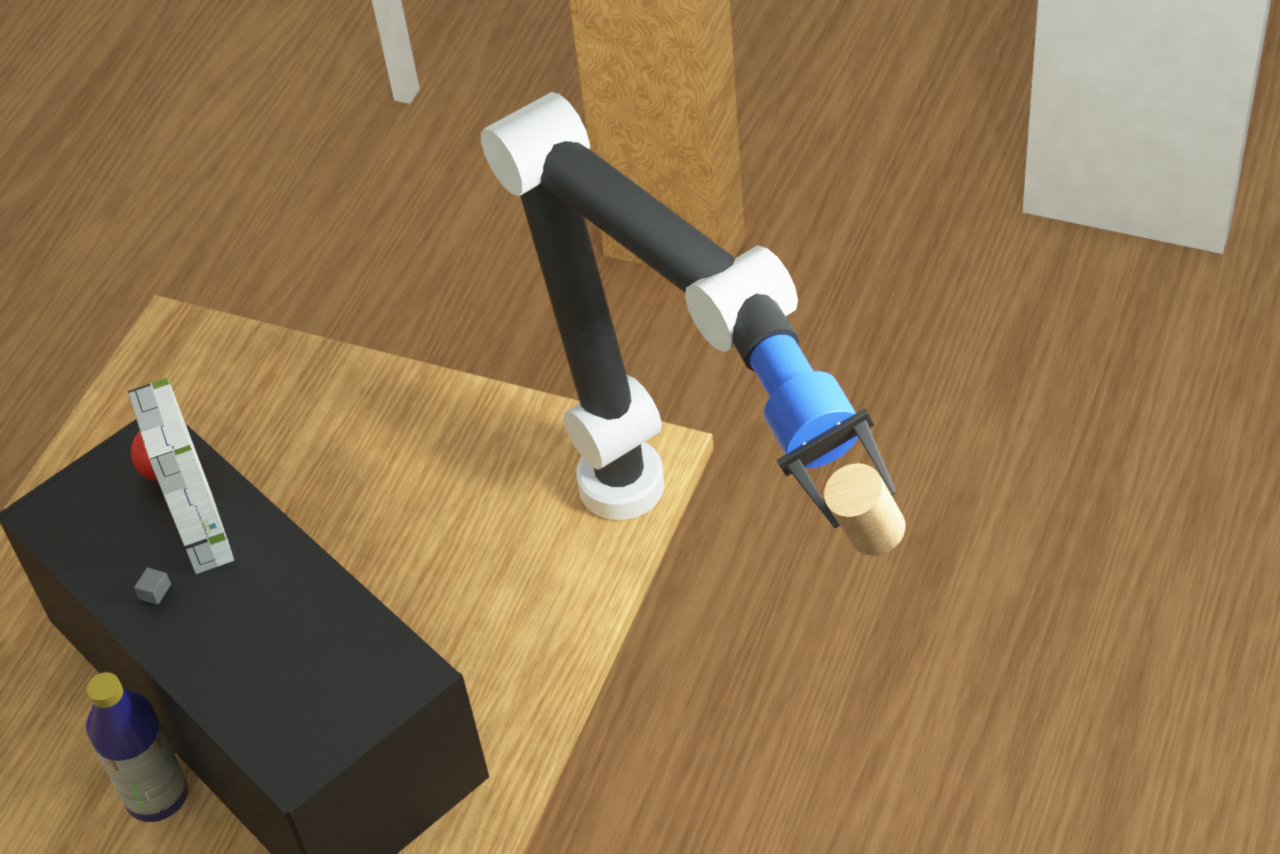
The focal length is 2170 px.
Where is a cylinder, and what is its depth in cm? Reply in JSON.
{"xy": [864, 509], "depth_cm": 177.7}
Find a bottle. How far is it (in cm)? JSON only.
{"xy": [134, 750], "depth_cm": 201.9}
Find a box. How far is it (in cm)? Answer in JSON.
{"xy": [180, 475], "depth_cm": 197.1}
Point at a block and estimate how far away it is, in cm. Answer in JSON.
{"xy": [152, 586], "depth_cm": 204.7}
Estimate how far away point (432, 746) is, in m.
2.006
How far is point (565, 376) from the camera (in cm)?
336.9
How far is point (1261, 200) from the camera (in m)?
3.488
